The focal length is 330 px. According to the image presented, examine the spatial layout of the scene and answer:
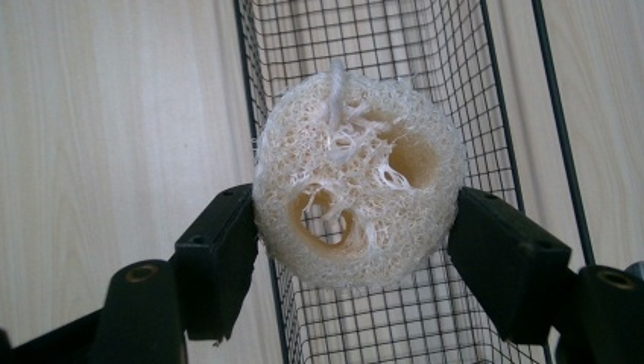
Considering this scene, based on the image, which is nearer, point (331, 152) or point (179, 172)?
point (331, 152)

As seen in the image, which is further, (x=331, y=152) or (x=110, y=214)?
(x=110, y=214)

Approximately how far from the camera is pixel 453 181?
88 mm

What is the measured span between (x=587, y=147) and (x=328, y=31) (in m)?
0.23

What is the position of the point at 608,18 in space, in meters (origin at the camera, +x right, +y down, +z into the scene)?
(0.238, -0.136, 0.272)

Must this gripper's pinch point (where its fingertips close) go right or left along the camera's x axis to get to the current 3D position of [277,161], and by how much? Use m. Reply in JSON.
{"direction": "left", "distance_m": 0.020}

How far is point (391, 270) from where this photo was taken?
8.6 cm

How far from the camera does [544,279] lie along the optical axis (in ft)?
0.22

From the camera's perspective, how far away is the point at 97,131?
266 millimetres

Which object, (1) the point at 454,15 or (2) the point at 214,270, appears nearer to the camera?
(2) the point at 214,270

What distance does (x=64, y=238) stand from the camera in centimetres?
26.0

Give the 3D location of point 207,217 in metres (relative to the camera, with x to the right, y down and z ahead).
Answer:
(-0.028, 0.008, 0.080)

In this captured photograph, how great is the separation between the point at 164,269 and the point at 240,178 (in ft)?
0.67

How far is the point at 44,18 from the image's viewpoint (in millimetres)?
272

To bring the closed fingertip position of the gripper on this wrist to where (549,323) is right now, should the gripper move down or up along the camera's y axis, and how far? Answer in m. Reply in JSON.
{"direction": "down", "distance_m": 0.022}

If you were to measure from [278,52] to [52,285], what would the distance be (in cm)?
25.9

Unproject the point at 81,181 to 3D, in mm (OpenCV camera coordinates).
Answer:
(-193, -1, 264)

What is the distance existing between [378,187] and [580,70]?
289 millimetres

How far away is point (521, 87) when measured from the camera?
10.62 inches

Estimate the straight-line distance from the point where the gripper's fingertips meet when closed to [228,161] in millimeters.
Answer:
176

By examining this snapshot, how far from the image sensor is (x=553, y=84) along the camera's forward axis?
0.874 ft

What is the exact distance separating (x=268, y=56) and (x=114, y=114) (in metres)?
0.13

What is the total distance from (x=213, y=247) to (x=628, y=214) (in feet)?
1.09

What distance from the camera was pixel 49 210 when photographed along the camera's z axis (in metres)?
0.26

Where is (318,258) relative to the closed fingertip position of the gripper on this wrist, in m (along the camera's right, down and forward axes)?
(-0.010, 0.012, -0.025)
